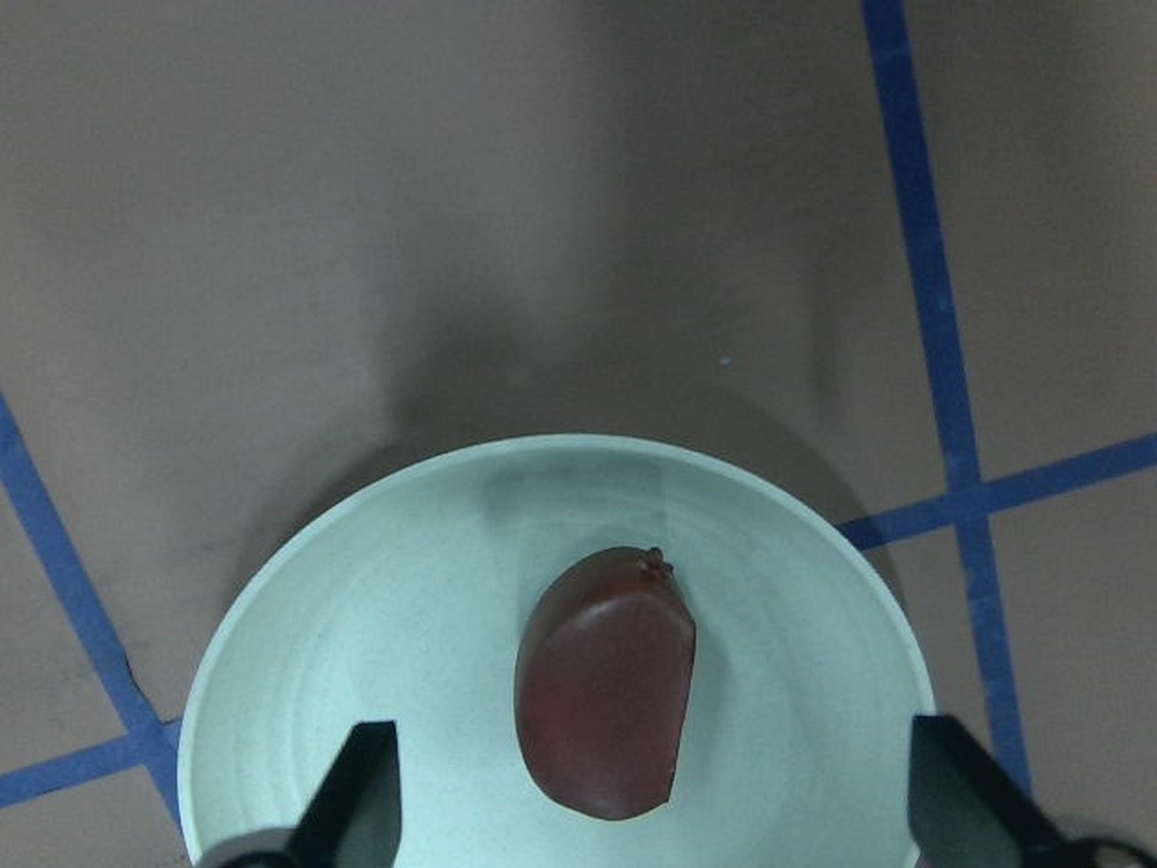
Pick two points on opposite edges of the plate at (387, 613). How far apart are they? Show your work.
True size: about 17.8 cm
Edges: (206, 651), (919, 651)
Size in the image = 919 - 206 = 713 px
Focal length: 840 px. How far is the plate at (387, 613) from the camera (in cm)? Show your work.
Depth = focal length * true size / size in the image = 840 * 17.8 / 713 = 21.0 cm
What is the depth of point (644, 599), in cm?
19.7
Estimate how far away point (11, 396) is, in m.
0.211
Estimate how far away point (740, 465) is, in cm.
22.8
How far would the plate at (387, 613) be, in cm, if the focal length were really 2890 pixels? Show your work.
Depth = focal length * true size / size in the image = 2890 * 17.8 / 713 = 72.1 cm
